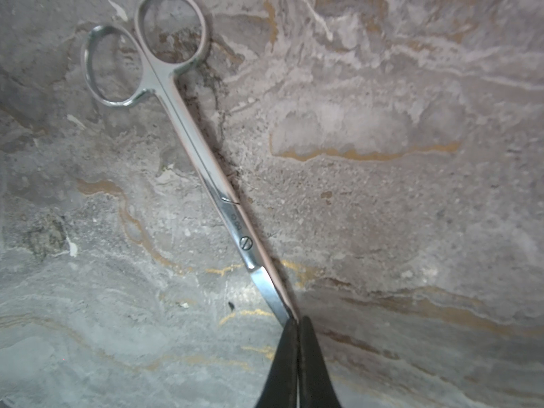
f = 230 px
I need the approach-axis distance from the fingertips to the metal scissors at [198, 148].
approx. 1.3 inches
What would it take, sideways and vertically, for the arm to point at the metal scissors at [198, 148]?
left by 1.6 inches / up by 2.5 inches
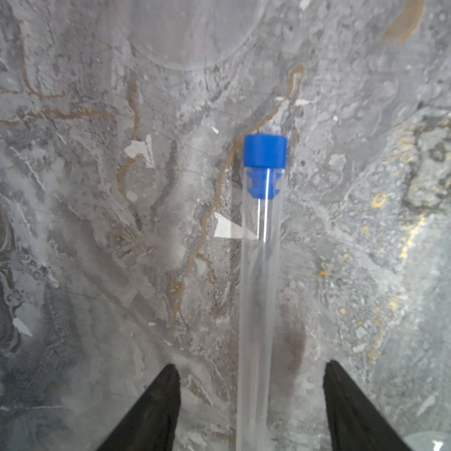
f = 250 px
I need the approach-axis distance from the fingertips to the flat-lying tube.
approx. 1.1 inches
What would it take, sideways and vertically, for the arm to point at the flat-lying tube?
right by 0.2 inches / up by 0.6 inches
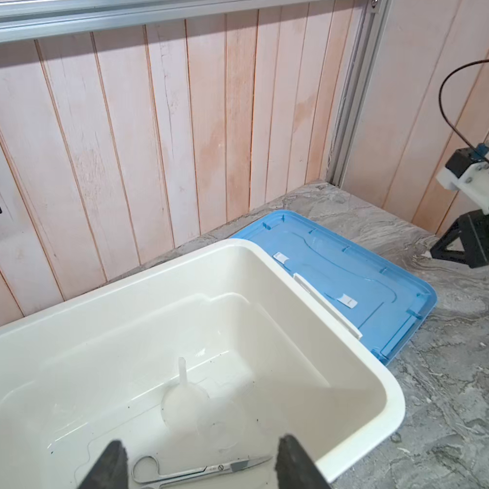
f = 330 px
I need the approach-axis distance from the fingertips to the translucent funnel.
approx. 9.9 inches
